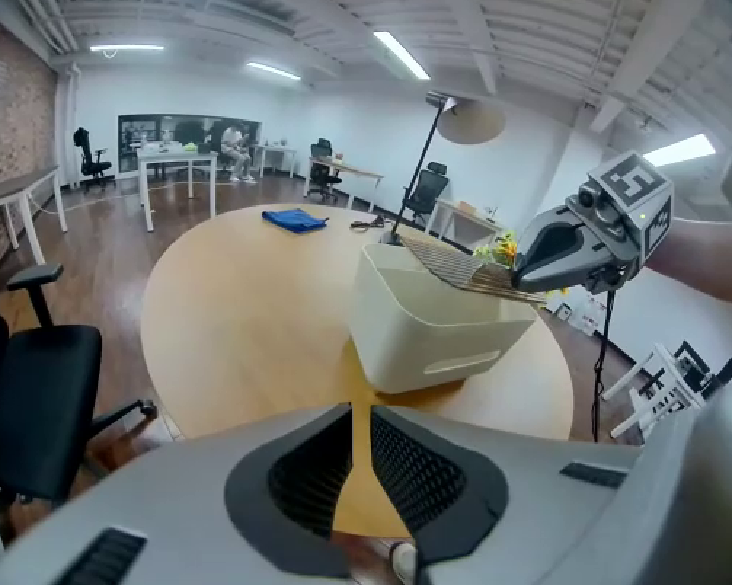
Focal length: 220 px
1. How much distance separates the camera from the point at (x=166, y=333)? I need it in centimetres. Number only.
20.4
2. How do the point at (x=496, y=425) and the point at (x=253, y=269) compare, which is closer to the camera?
point at (x=496, y=425)
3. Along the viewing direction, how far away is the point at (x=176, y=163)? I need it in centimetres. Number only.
320.4
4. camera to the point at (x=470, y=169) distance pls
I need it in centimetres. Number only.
298.2
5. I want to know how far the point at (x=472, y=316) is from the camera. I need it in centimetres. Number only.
30.3
